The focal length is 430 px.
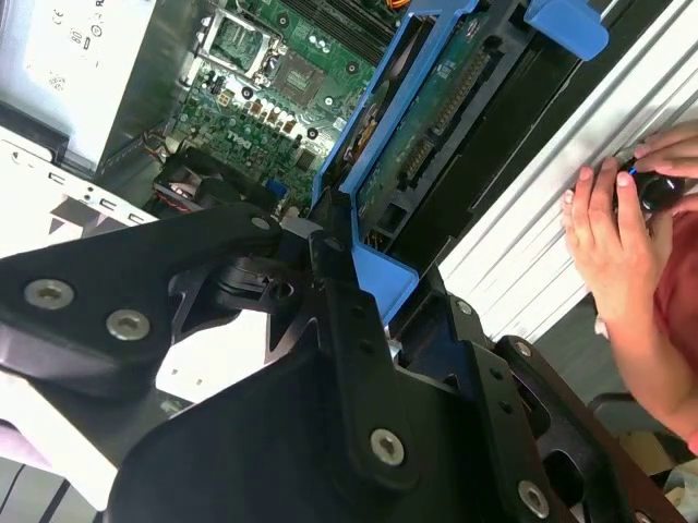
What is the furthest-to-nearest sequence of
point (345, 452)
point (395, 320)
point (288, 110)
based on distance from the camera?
point (288, 110)
point (395, 320)
point (345, 452)

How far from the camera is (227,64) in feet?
1.343

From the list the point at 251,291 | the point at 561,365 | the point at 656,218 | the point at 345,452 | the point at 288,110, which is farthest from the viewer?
the point at 561,365

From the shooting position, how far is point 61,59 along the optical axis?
0.917ft

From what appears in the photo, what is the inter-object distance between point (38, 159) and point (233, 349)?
38.6 centimetres

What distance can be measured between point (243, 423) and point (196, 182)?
1.104 ft

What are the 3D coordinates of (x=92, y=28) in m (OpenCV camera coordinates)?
(-0.161, -0.146, 0.271)

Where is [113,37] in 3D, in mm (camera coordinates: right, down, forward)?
(-149, -142, 273)

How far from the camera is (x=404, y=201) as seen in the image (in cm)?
12.7

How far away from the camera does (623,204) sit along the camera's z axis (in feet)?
1.445

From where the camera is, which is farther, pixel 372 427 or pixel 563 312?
pixel 563 312

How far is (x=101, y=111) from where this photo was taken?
29.7 centimetres

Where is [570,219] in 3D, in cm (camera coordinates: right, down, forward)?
(25.9, -4.6, 49.8)

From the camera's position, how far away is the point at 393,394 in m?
0.073

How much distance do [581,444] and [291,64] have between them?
40.2cm

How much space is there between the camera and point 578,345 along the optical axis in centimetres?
172.8

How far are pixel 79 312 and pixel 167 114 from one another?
42.0cm

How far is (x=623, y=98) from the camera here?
0.443 metres

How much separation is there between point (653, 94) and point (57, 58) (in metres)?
0.532

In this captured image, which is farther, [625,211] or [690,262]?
[690,262]

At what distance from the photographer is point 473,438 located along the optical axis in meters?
0.079

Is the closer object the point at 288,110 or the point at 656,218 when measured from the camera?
the point at 288,110
